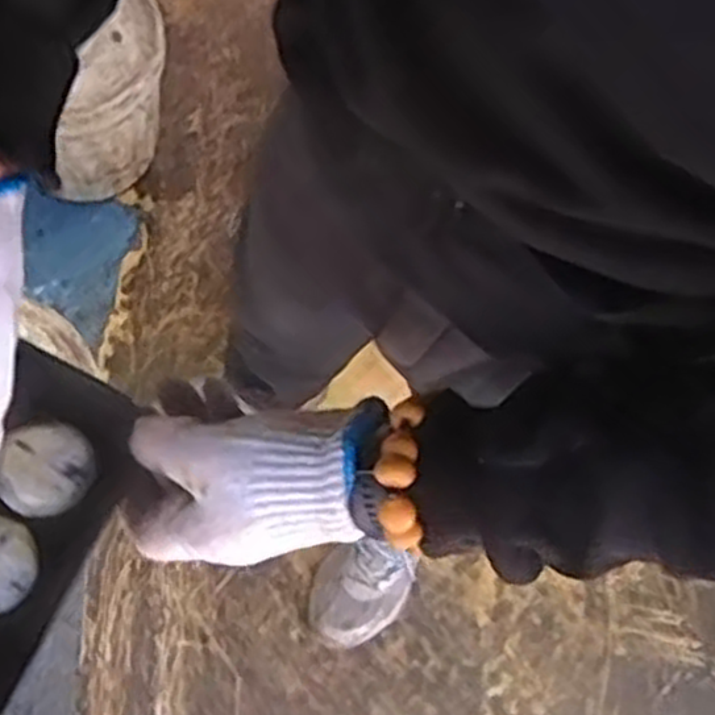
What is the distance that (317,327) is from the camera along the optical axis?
993mm

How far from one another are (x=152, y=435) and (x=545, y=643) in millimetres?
952

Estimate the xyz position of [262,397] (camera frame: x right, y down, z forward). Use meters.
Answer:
(-0.115, 0.048, 1.167)

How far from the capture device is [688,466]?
383mm

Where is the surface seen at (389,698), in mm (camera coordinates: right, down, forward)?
(40, 437, 1236)

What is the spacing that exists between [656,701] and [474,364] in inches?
33.70

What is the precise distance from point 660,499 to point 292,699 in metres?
0.959

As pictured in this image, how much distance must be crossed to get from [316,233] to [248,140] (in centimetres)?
85.1

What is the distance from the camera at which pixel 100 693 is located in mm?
1204

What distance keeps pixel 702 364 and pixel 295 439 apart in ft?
0.552

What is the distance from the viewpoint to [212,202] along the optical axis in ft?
4.710

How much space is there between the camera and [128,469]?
53.4 centimetres

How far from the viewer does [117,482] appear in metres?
0.535

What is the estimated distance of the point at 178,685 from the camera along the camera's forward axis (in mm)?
1216

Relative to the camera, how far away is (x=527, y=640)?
1.307m

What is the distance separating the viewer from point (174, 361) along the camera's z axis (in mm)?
1363

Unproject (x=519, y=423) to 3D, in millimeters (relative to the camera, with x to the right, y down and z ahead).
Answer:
(64, 28, 413)

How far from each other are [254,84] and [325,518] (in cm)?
116.1
